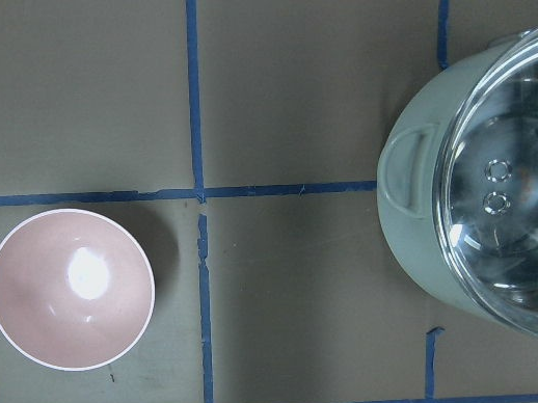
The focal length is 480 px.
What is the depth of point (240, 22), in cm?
46.0
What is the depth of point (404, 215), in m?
0.393
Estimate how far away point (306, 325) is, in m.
0.506
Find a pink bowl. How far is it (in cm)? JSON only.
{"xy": [73, 285], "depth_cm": 49.2}
